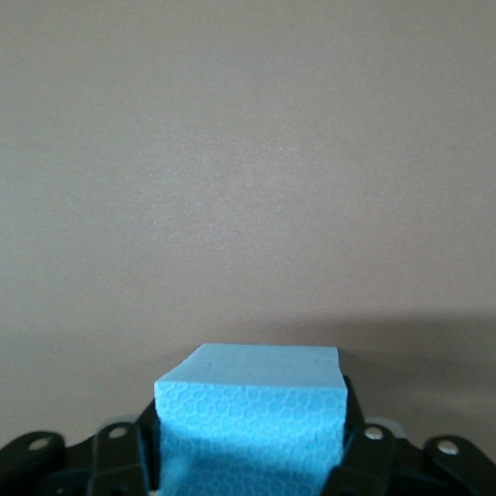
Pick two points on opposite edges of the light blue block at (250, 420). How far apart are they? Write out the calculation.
Physical size ≈ 5.5 cm
Opposite edges: (160, 420), (344, 420)
Apparent size = 344 - 160 = 184 px
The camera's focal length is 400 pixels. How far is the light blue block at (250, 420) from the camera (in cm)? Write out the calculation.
Distance = focal length · physical size / apparent size = 400 · 5.5 / 184 = 12.0 cm
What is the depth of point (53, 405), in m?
0.189
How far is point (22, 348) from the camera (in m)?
0.192
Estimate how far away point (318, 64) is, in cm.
18.3
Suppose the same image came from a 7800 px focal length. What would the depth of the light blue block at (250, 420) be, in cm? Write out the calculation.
Distance = focal length · physical size / apparent size = 7800 · 5.5 / 184 = 233.2 cm
